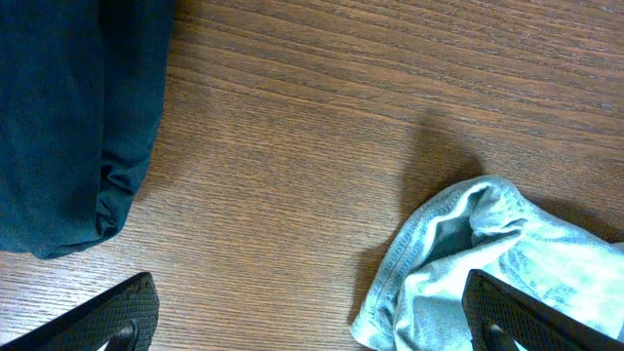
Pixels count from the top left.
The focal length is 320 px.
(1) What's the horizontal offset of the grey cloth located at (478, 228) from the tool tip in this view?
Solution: Right: 7.9 centimetres.
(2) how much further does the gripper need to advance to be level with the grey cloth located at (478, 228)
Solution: 5.3 centimetres.
